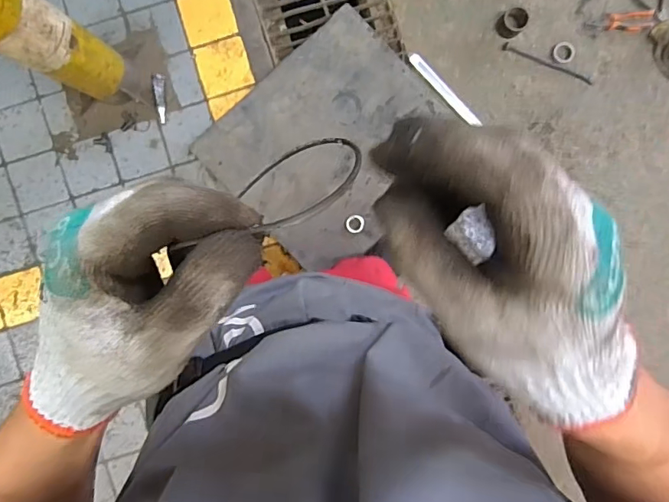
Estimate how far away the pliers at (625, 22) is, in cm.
140.8
